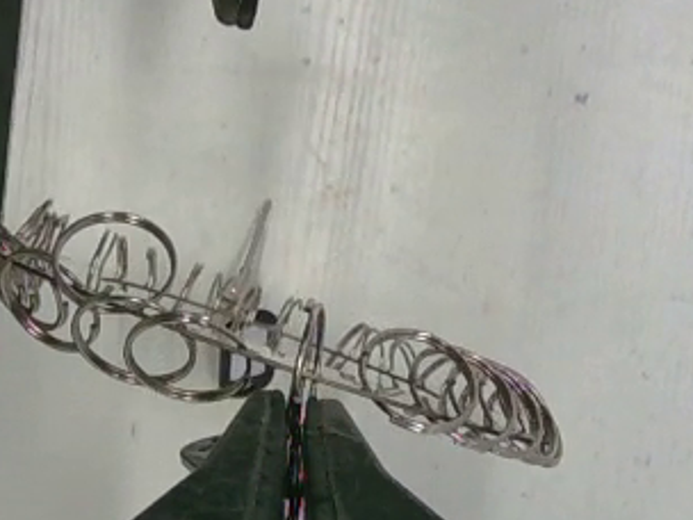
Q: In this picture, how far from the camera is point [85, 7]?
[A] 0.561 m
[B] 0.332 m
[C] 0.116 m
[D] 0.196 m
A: B
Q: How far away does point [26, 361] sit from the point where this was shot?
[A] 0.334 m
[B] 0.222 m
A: A
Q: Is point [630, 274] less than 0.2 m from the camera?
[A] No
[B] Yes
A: A
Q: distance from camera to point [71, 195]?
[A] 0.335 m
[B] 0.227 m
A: A
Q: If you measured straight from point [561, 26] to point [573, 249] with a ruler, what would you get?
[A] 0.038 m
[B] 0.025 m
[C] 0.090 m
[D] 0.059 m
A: C
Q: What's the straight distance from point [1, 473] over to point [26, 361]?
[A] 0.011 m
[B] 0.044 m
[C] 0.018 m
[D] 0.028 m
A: B
